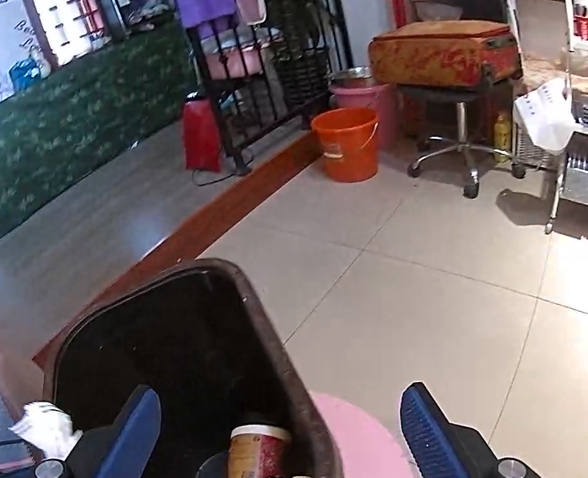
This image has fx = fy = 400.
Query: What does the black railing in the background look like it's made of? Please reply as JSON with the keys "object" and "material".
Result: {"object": "black railing", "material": "metal"}
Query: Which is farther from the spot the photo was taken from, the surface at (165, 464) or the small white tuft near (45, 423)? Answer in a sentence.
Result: It's the surface at (165, 464).
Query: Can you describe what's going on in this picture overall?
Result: A gripper is held over a dark, open bin in an indoor room with large pale floor tiles. Further back there are buckets, a wheeled chair base with a patterned reddish item on top, and a black metal railing. On the left, a raised grey floor runs up to a dark green patterned surface.
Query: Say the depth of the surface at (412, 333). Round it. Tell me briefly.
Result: Roughly 98 cm.
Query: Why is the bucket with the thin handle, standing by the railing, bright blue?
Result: That bucket is actually orange, not blue.
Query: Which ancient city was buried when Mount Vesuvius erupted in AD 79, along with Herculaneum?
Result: Pompeii was buried by that eruption.
